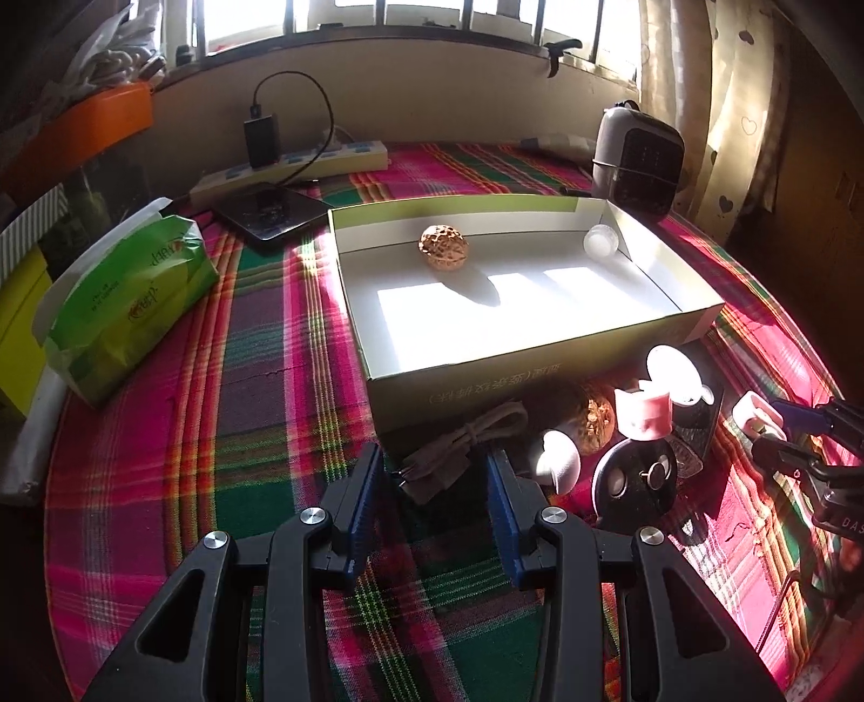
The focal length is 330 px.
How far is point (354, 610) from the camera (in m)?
0.091
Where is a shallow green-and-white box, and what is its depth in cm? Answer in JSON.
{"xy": [529, 310], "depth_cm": 18.8}
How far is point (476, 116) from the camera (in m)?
0.449
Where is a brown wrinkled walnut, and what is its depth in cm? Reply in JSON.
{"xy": [442, 244], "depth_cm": 19.0}
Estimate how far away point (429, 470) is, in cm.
12.1
